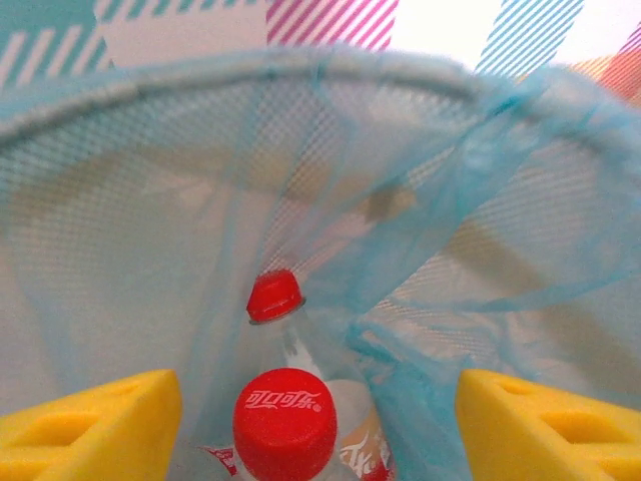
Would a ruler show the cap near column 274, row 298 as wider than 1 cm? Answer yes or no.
yes
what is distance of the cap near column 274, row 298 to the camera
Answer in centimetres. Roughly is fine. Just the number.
20
